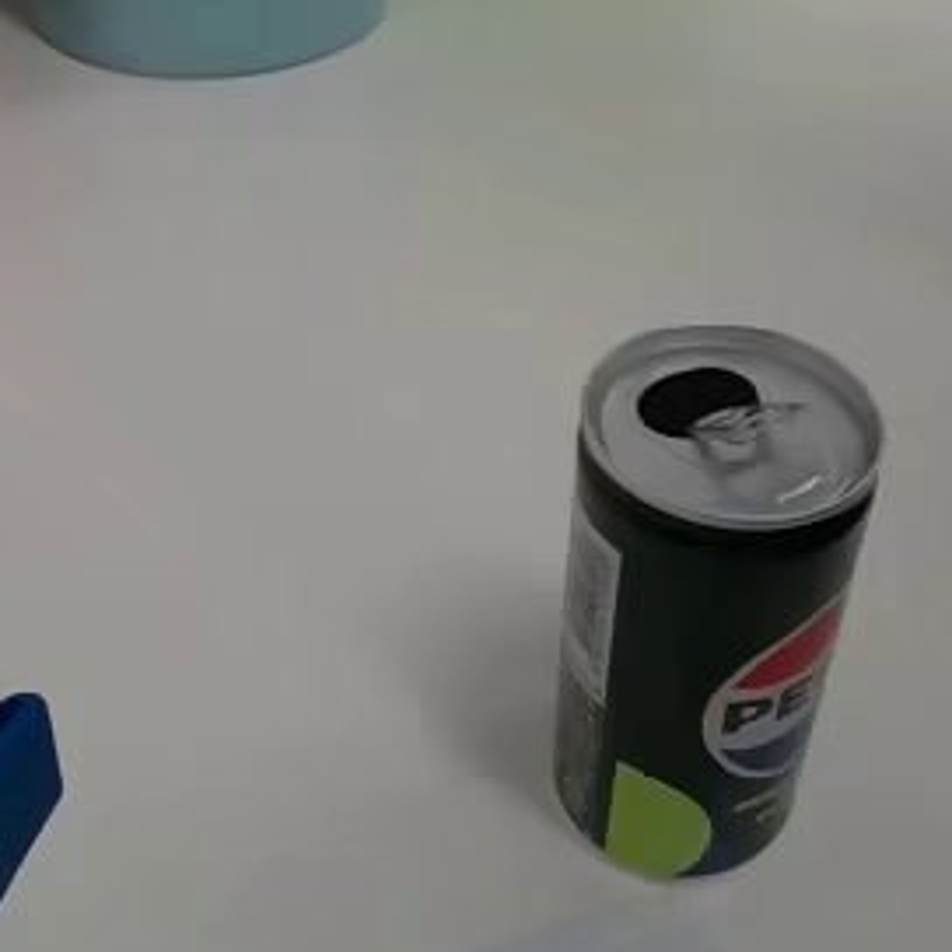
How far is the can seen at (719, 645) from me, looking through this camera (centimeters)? 23.4 centimeters or so.
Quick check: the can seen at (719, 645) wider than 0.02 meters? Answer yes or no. yes
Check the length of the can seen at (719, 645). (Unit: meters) Looks like 0.110 meters.
